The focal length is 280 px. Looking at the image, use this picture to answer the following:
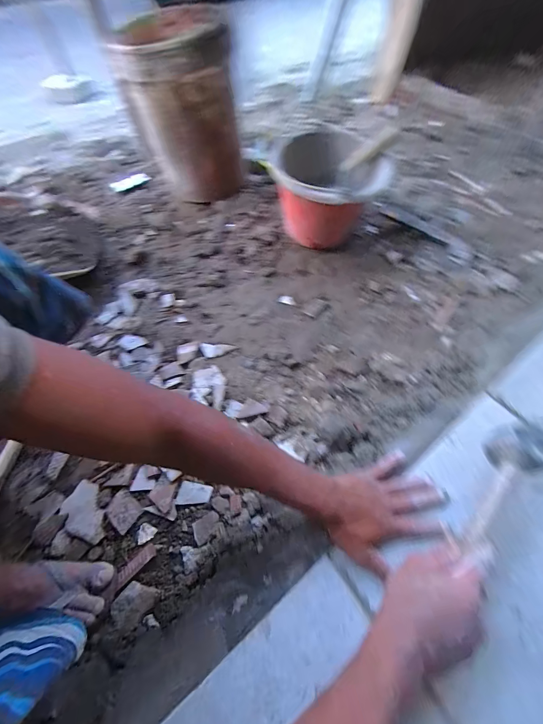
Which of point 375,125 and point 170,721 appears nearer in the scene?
point 170,721

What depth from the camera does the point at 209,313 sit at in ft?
2.406

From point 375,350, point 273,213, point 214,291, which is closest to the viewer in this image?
point 375,350

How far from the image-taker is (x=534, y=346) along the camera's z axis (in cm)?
57.4

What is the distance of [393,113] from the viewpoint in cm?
137.2

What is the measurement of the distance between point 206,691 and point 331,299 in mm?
714

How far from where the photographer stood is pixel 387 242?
2.778 feet

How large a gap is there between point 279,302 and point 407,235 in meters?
0.452

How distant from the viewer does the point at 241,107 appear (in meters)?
1.619

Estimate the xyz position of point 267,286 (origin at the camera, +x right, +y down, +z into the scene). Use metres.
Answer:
(-0.009, -0.208, 0.778)

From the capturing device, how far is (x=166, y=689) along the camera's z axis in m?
0.341

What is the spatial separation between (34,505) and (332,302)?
74.7cm

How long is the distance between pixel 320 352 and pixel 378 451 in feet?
0.798

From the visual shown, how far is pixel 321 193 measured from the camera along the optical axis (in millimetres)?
634

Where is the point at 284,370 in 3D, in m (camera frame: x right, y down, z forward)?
(0.030, 0.019, 0.632)

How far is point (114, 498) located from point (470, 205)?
1.271m

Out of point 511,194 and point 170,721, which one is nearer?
point 170,721

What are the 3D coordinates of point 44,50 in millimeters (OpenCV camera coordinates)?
(-1422, -1950, 1765)

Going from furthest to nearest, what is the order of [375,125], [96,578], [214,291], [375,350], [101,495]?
[375,125] → [214,291] → [375,350] → [101,495] → [96,578]

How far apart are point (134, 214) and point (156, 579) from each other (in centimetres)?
100.9

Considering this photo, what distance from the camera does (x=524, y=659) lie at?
34.6 cm

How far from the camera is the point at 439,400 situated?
0.540 metres

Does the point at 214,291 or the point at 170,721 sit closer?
the point at 170,721
